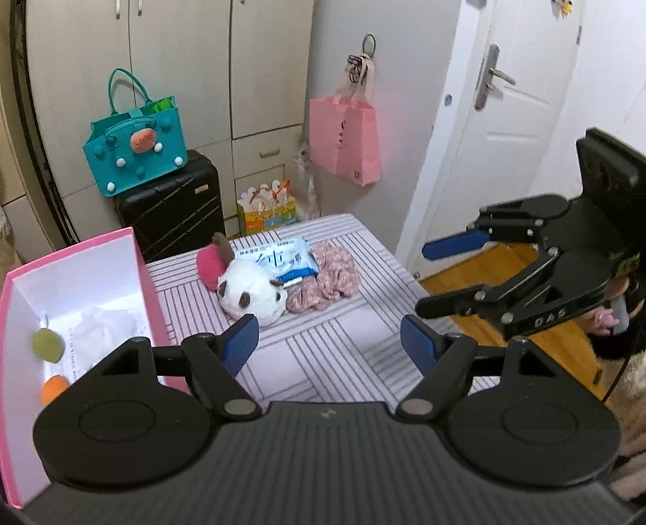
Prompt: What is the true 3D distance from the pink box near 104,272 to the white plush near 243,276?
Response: 0.193 m

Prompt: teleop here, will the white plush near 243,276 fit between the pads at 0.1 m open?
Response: yes

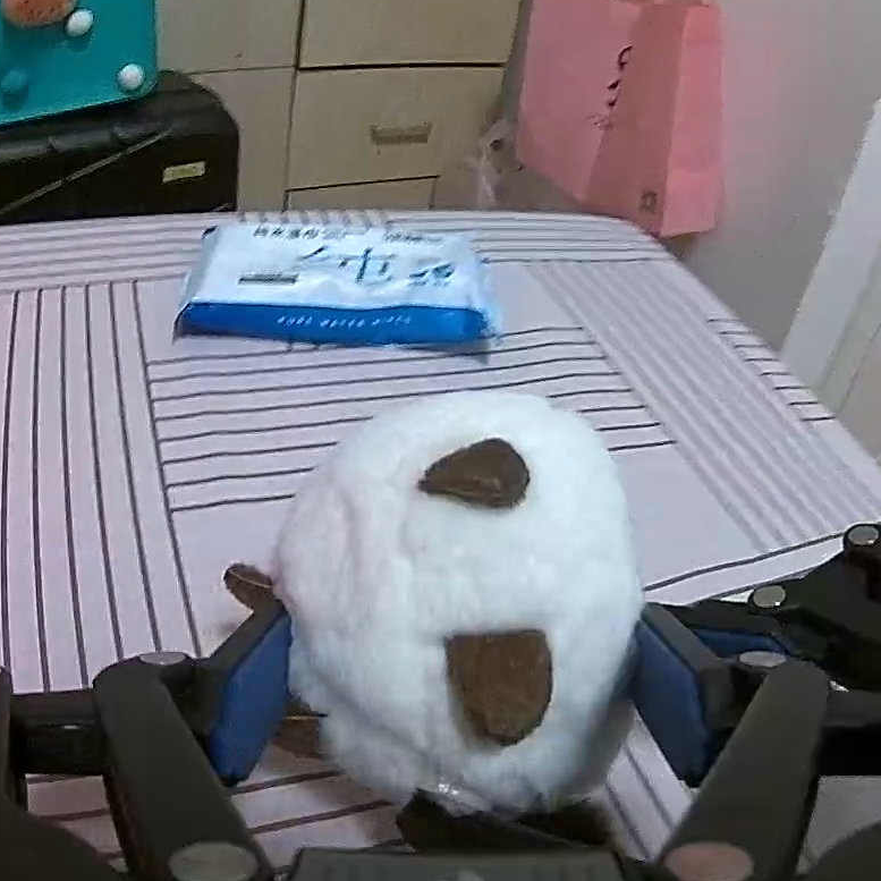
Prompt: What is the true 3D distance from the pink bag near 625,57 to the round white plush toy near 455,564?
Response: 0.895 m

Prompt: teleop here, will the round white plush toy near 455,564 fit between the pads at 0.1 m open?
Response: yes

